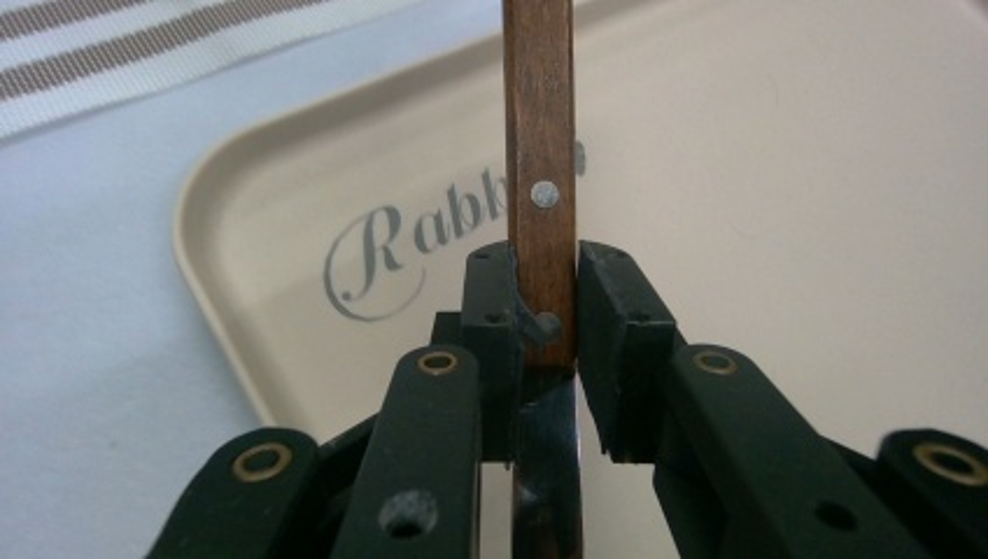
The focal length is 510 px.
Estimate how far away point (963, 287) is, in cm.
18.9
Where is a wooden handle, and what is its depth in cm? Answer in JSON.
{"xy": [537, 64], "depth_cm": 9.8}
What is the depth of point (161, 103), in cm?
16.0
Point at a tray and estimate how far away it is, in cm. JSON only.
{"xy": [784, 117], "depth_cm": 20.4}
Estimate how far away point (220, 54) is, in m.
0.170
